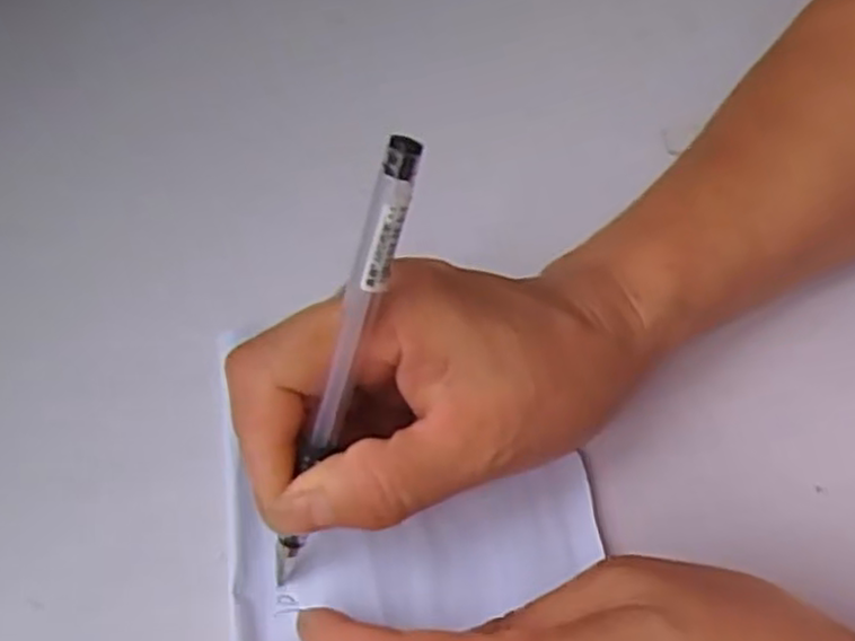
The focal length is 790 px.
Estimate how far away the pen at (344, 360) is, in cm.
21.3
